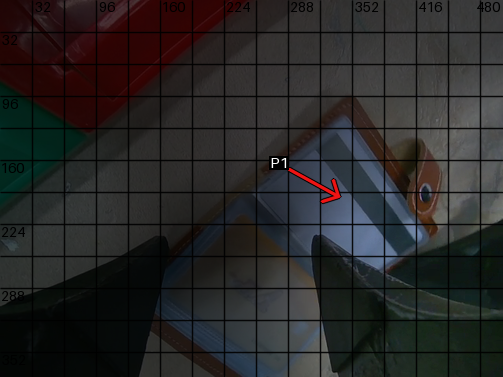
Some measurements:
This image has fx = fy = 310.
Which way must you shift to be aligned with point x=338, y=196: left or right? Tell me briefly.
For point x=338, y=196, it's right.
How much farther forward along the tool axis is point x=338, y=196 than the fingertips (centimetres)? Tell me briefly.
About 2.5cm.
